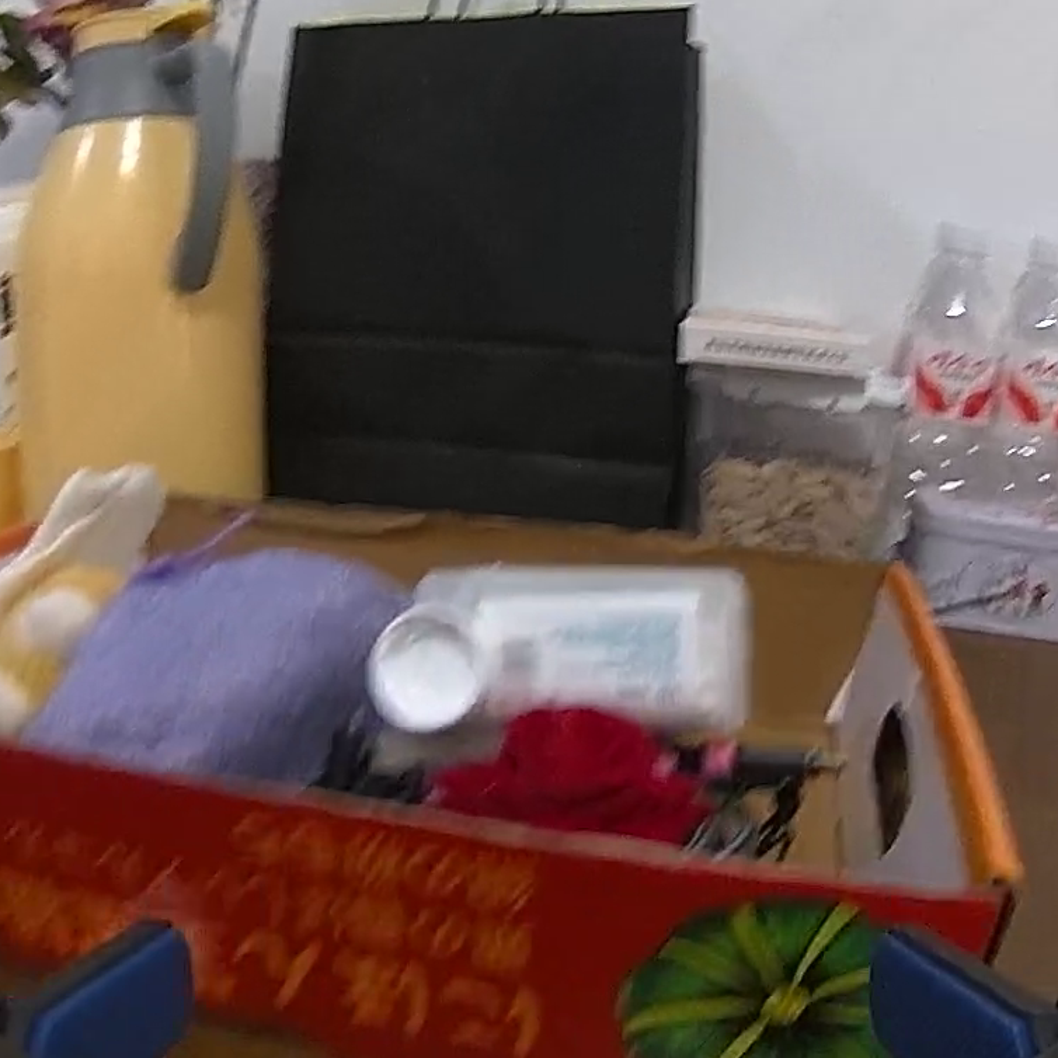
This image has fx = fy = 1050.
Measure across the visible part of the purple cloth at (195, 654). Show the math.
Physical span ≈ 7.4 cm
Edge pixels: (88, 631), (363, 692)
Span in pixels = √((363 - 88)² + (692 - 631)²) = 282 px
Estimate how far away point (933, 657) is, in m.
0.28
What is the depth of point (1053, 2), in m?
0.50
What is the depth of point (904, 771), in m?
0.27
